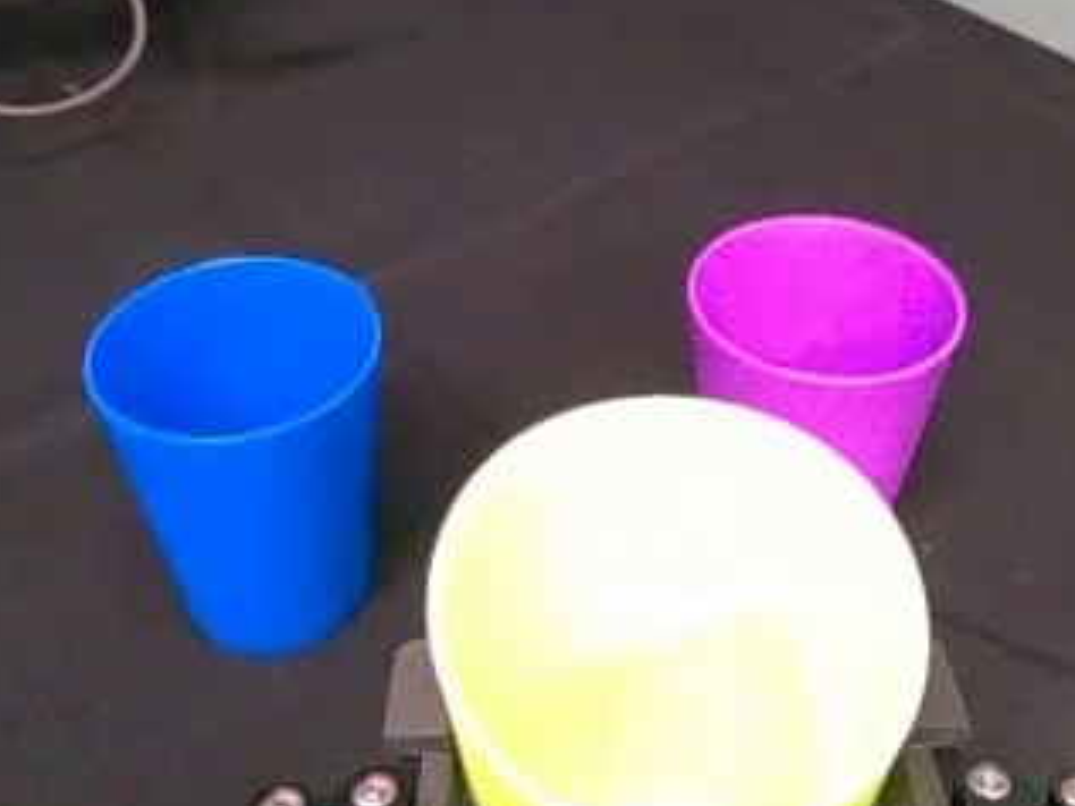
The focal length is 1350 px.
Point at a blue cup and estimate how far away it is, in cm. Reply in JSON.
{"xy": [236, 375], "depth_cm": 33.2}
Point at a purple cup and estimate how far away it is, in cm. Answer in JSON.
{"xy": [824, 317], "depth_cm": 35.4}
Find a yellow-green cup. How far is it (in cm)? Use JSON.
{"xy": [675, 596], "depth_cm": 18.7}
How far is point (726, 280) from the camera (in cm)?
33.6
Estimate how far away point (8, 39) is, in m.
0.576
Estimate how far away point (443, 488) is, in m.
0.372
